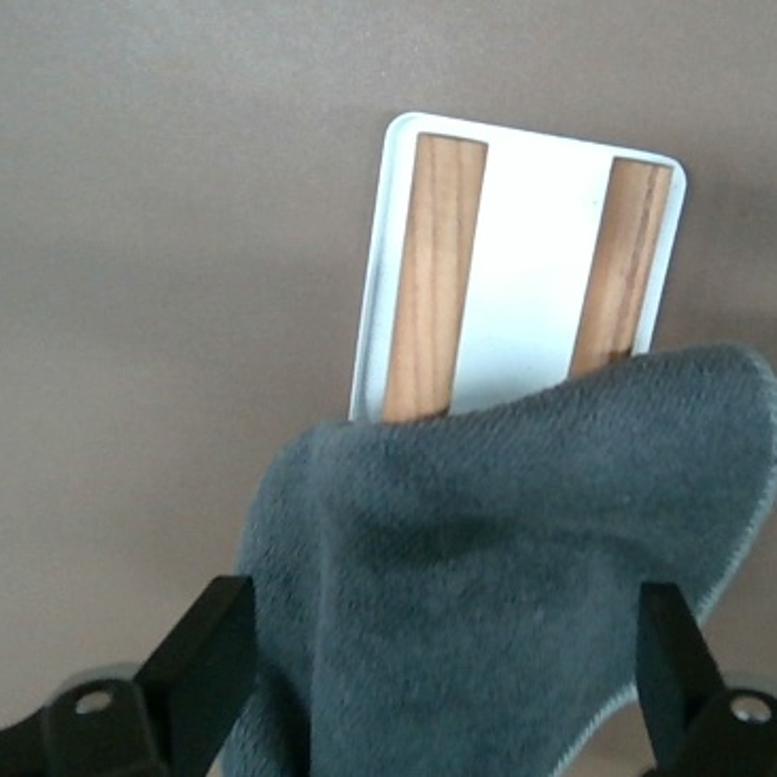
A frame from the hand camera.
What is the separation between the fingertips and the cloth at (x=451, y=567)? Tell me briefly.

0.030 m, roughly.

